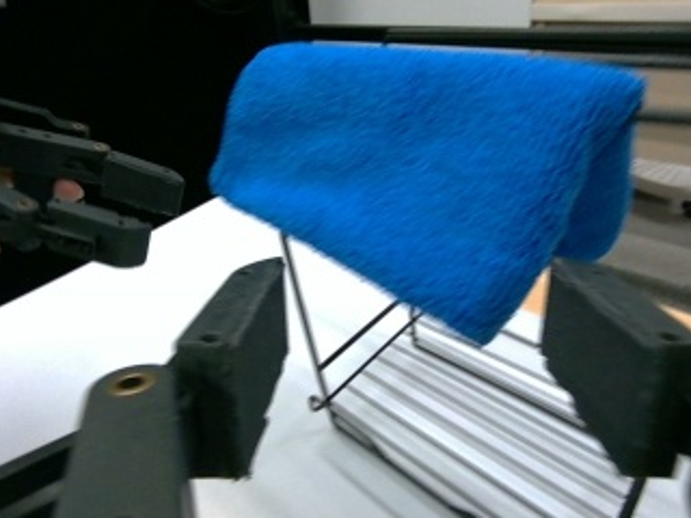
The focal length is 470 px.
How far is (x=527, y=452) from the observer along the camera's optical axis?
323mm

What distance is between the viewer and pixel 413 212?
14.9 centimetres

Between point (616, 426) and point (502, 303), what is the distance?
0.058 metres

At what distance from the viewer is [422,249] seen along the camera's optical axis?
0.144 m

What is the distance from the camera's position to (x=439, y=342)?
0.423 m

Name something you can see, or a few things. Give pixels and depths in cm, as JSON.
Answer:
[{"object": "towel", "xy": [437, 162], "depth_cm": 14.6}]

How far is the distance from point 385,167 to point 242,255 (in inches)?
18.11

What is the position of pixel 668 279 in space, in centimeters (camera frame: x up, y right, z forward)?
(-6.1, 94.9, 131.3)

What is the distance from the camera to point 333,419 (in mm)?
363

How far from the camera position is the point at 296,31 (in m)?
1.493

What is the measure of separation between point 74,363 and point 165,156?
48.05 inches

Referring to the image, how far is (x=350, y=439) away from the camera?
35.6 cm

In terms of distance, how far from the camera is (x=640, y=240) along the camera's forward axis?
1.475m

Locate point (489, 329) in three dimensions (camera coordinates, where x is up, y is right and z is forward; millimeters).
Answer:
(-20, 41, 132)

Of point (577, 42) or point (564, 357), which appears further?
point (577, 42)

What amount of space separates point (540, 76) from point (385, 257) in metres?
0.070

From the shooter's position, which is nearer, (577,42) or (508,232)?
(508,232)

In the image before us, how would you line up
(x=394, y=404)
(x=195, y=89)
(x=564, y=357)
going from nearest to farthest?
1. (x=564, y=357)
2. (x=394, y=404)
3. (x=195, y=89)
